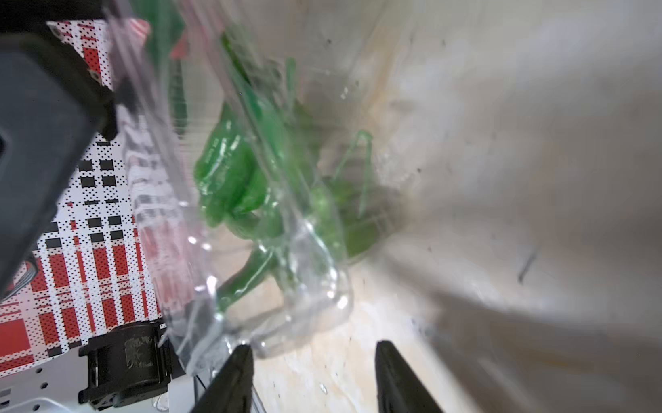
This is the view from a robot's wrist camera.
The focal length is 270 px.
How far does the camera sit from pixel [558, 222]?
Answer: I'd estimate 7.1 cm.
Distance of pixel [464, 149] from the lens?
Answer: It's roughly 8.7 cm from the lens.
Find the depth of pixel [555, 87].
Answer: Close to 6.8 cm.
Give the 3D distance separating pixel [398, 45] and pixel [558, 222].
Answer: 7.2 cm or so.
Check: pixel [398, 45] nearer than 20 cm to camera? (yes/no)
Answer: Yes.
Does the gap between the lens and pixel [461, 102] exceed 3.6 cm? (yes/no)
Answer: Yes.
